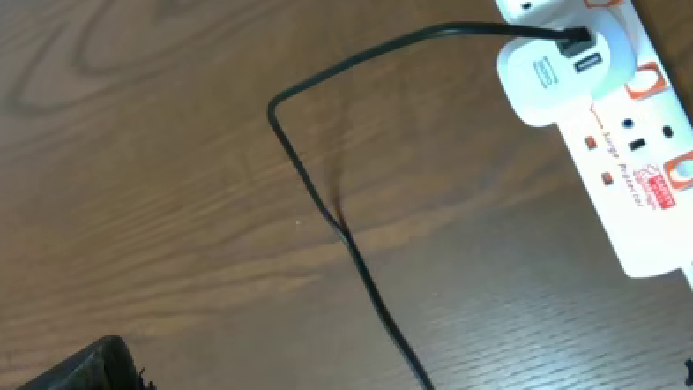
Along the camera's viewing axis, the spot at x=25, y=306 is 22.5 in out.
The spot at x=106, y=297 appears at a camera distance of 20.7 in.
Between the spot at x=417, y=193 and the spot at x=7, y=59, the greater distance from the camera belongs to the spot at x=7, y=59.
